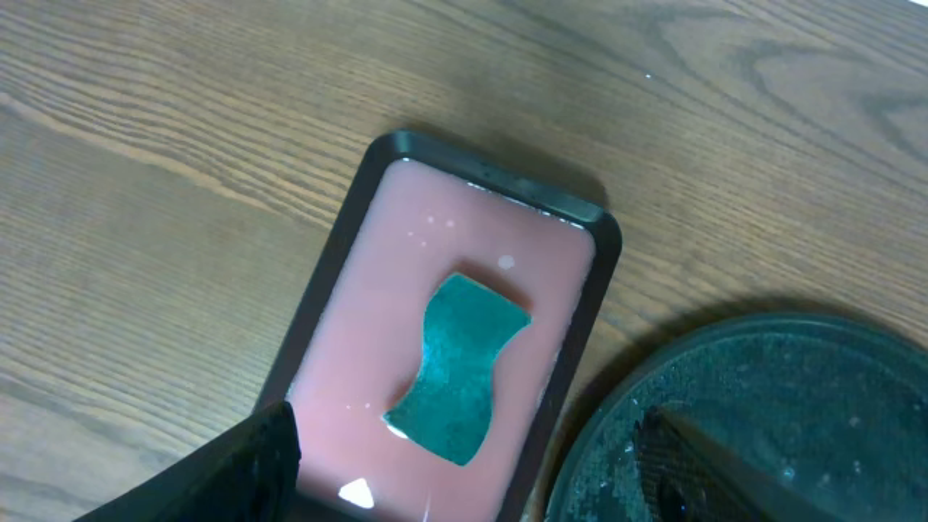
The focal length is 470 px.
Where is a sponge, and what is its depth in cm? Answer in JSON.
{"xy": [463, 367], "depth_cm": 31.8}
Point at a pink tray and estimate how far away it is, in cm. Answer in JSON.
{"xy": [486, 486], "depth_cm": 33.5}
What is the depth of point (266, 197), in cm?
35.8
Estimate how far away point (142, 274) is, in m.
0.349
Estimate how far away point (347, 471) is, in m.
0.334
